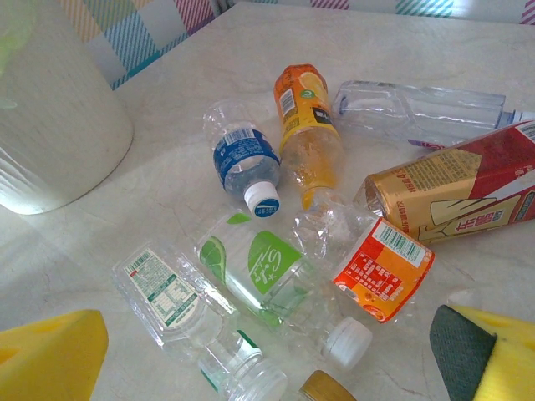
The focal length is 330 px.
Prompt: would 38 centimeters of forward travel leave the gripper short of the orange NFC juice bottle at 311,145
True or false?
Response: false

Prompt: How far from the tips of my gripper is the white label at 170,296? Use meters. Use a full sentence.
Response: Measured at the fingertips, my distance to the white label at 170,296 is 0.171 meters.

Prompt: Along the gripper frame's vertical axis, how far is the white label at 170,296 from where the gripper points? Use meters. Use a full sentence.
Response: The up/down offset of the white label at 170,296 from the tool axis, in the gripper's own frame, is 0.098 meters down.

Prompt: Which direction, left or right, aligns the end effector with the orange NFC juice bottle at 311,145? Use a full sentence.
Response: Relative to my fingers, the orange NFC juice bottle at 311,145 is on my right.

